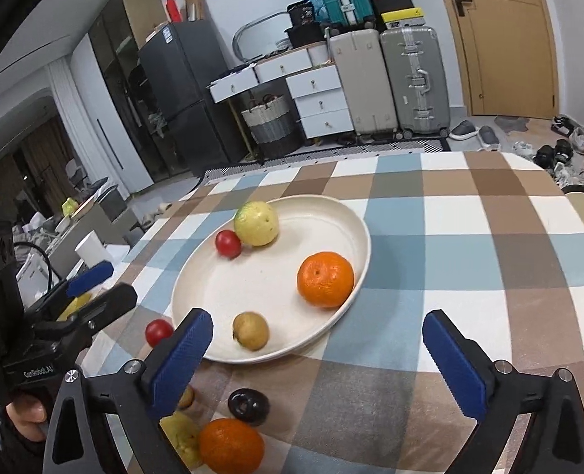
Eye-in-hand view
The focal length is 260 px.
Guess how far the spot at 122,202 is from the lens. Answer in centimeters. Use a full sentence.
Answer:
The z-distance from the camera to the spot at 122,202 is 158 centimetres.
Along the viewing direction, how far away is the spot at 231,335 (centimeters)? Use a full sentence.
Answer:
The estimated depth of the spot at 231,335 from the camera is 20 centimetres.
Does the spot at 285,227 fall at a range of less than 70 centimetres from the camera?
Answer:
Yes.
How far is the spot at 278,337 from me, looking through this camera (centimeters)? Use a full sentence.
Answer:
The spot at 278,337 appears at a camera distance of 19 centimetres.
Judging by depth only, is the spot at 484,123 nearer to the viewer than the spot at 108,167?
Answer:
Yes.
Give me the range from the camera to the spot at 355,140. Answer in centimeters. Use a full sentence.
Answer:
The spot at 355,140 has a depth from the camera of 159 centimetres.
